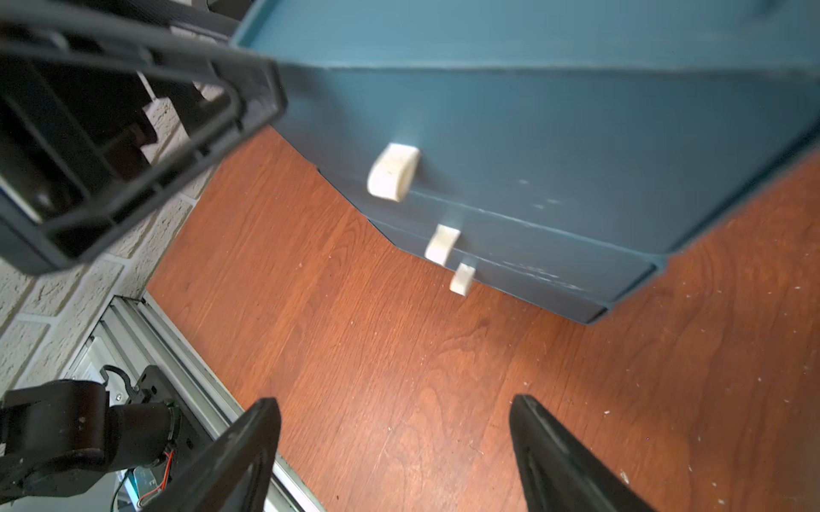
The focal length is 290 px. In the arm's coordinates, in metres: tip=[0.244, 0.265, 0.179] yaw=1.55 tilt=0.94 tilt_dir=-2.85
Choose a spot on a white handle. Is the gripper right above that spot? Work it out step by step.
White handle: pixel (393, 173)
Where the gripper would land: (478, 399)
Error right in the picture ~ 0.010 m, ignoring height (the point only appears left of the landing spot because of the viewpoint)
Error up in the picture ~ 0.066 m
Picture right, in the arm's axes = (cos(yaw), sin(yaw)) = (cos(1.55), sin(1.55)) = (0.021, 1.000)
Picture up, in the arm's axes = (-sin(yaw), cos(yaw)) = (-1.000, 0.021)
Move = error right * picture right + error up * picture up = 0.010 * (0.021, 1.000) + 0.066 * (-1.000, 0.021) = (-0.066, 0.011) m
Target = tip + move = (0.244, 0.265) + (-0.066, 0.011) = (0.178, 0.276) m
Distance to move = sqrt((-0.066)**2 + 0.011**2) = 0.067 m
Lined up (within 0.02 m)? 0.067 >= 0.02, so no
